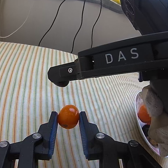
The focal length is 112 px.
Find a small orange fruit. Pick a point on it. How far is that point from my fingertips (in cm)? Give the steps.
Where the fingertips would meet: at (68, 115), depth ≈ 13.1 cm
Small orange fruit: at (68, 118), depth ≈ 11.6 cm
Forward = object depth − fingertip depth = 11.6 − 13.1 = -1.5 cm
Right of the fingertips ≈ 0.0 cm
Down from the fingertips ≈ 0.1 cm
Distance = √(forward² + right² + down²) = √((-1.5)² + 0.0² + 0.1²) = 1.5 cm
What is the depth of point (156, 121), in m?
0.074
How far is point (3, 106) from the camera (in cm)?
13.7
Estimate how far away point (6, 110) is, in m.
0.136
